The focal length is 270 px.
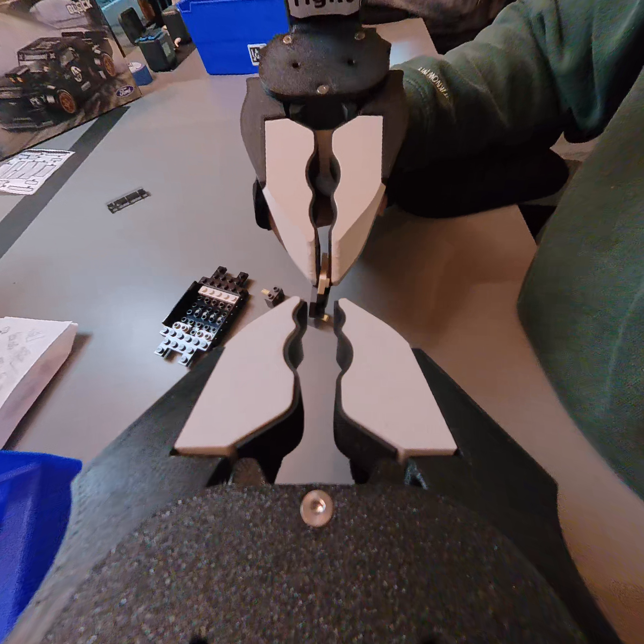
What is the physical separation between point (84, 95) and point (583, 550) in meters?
0.795

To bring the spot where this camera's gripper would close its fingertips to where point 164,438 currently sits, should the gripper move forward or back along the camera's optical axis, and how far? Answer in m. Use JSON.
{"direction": "back", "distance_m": 0.080}

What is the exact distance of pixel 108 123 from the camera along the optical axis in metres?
0.467

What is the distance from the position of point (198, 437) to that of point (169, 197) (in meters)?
0.365

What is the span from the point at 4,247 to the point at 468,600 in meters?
0.495

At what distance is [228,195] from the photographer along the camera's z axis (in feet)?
1.071

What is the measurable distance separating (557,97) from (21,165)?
68.4 cm

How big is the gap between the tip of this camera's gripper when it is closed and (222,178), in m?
0.296

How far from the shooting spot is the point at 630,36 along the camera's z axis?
0.187 meters

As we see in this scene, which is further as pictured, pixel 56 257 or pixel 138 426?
pixel 56 257

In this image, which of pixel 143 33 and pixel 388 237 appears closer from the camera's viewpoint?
pixel 388 237

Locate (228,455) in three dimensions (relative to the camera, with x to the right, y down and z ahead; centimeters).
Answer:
(-2.1, 3.0, 6.1)

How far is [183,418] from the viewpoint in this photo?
0.068 meters

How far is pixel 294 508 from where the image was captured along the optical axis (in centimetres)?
4.9

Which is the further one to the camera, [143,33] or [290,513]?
[143,33]

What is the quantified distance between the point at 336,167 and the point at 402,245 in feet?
0.437

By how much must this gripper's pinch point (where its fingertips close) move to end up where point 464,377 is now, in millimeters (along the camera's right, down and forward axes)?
(101, 48, 46)

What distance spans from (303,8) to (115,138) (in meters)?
0.448

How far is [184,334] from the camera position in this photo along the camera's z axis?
22.2cm

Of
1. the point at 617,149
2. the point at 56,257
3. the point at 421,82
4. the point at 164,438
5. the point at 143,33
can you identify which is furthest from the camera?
the point at 143,33

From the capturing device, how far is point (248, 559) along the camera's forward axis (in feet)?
0.140

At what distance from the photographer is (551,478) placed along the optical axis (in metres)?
0.147

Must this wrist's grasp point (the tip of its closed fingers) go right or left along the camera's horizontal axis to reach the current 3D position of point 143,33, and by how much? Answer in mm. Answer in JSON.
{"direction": "left", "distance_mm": 394}

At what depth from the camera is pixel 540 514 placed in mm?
52

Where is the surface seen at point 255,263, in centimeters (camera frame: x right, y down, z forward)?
(-6.5, -5.7, 26.5)

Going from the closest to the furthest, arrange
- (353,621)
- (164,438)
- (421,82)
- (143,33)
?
(353,621), (164,438), (421,82), (143,33)

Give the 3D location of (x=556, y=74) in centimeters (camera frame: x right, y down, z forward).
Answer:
(20.1, -21.2, 23.2)
